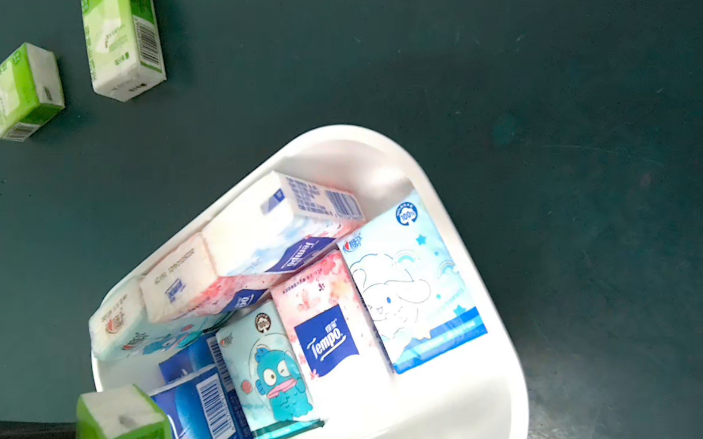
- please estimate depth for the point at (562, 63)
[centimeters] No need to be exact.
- 21 centimeters
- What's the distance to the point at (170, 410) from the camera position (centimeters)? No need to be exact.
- 22 centimeters
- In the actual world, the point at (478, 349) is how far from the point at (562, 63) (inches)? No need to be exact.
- 5 inches
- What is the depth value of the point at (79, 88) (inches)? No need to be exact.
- 14 inches
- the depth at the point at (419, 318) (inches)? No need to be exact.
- 8 inches
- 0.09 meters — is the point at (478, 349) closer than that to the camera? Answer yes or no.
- no
